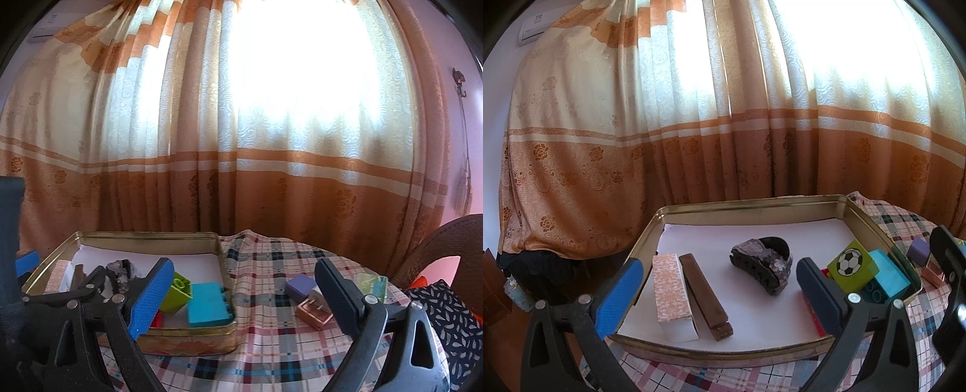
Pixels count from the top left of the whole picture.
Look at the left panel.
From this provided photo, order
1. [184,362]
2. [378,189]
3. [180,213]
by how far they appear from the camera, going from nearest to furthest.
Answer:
[184,362] < [378,189] < [180,213]

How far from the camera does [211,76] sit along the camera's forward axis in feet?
1.715

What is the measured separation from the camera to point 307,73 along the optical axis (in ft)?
1.319

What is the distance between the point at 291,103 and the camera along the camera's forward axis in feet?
1.415

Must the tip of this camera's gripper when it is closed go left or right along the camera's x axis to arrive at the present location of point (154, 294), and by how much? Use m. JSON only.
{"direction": "left", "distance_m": 0.048}

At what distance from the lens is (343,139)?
0.391 meters

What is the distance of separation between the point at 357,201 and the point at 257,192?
0.288 meters

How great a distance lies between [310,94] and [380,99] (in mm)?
224

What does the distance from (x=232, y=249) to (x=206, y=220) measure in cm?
35.2

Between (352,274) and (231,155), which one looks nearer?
(352,274)

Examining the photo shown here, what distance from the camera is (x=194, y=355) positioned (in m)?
0.136

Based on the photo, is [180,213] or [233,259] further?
[180,213]

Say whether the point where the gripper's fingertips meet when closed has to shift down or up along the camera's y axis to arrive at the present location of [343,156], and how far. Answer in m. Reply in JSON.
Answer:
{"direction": "up", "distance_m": 0.164}

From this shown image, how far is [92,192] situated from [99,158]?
0.224m

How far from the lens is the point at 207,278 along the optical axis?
0.842 ft

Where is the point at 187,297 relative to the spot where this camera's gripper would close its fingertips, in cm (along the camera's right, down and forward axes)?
(-5.7, 5.3, 3.4)

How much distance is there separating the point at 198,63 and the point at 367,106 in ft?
1.891

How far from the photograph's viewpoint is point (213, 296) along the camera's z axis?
7.11 inches

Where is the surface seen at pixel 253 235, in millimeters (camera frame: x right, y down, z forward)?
(20, 56, 374)

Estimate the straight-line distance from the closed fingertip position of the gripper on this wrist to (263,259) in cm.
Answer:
20.0

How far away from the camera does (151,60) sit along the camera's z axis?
62.4 centimetres

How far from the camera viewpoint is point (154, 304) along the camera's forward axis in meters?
0.080

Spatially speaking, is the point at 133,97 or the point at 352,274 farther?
the point at 133,97

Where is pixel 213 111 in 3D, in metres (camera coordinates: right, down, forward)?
(-0.104, -0.326, 0.560)

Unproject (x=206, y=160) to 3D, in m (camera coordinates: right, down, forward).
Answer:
(-0.125, -0.161, 0.609)

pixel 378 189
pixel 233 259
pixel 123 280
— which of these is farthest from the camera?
pixel 378 189

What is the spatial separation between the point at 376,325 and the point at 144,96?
3.297 ft
